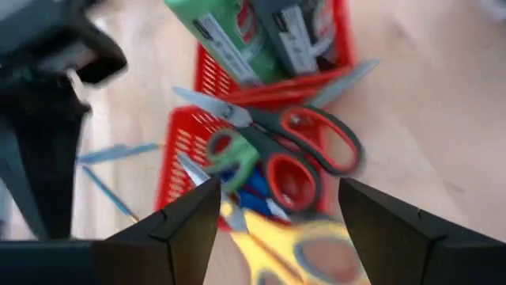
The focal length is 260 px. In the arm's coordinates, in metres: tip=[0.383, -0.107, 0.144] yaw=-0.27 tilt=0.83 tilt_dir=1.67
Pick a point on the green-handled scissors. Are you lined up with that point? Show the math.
Green-handled scissors: at (236, 157)
Going straight down, the gripper lands at: (310, 211)
Gap right in the picture ≈ -0.060 m
Gap up in the picture ≈ 0.050 m
Picture right, in the arm's axes = (cos(yaw), sin(yaw)) = (cos(-0.27), sin(-0.27)) = (0.964, -0.267)
Picture up, in the arm's axes = (-sin(yaw), cos(yaw)) = (0.267, 0.964)
Move = gap right × picture right + gap up × picture up = -0.060 × (0.964, -0.267) + 0.050 × (0.267, 0.964) = (-0.044, 0.064) m
Target = tip + move = (0.383, -0.107) + (-0.044, 0.064) = (0.339, -0.043) m
Length of the move = √((-0.044)² + 0.064²) = 0.078 m
Lined up (within 0.02 m)? 0.078 ≥ 0.02, so no
